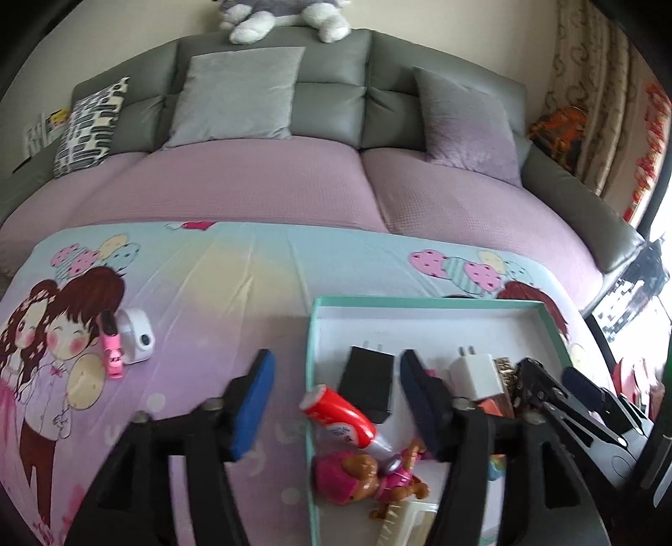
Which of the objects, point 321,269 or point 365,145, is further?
point 365,145

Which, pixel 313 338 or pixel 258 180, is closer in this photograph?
pixel 313 338

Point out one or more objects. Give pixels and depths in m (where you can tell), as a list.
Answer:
- pink toy dog (366, 479): 0.123 m
- grey sofa (269, 167): 0.495 m
- red-and-white toy can (340, 414): 0.146 m
- pink clip (111, 355)

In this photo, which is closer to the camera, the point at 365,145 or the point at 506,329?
the point at 506,329

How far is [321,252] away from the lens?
31.5 centimetres

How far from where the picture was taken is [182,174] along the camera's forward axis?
457 mm

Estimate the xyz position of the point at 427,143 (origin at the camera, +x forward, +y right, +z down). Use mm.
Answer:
(676, 289, -456)

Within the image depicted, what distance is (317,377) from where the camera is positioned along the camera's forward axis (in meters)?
0.20

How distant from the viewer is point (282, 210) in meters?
0.40

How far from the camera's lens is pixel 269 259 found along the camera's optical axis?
29.3 cm

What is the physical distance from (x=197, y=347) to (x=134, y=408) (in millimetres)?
87

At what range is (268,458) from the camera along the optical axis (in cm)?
15.7

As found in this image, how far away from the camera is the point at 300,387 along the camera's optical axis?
0.20 metres

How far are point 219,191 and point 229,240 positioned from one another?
0.17 metres

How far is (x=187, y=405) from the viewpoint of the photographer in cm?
17.1

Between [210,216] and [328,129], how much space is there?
0.59m

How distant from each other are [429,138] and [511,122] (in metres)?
0.57

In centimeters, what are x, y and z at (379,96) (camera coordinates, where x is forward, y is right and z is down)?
(72.0, 15.7, -68.5)
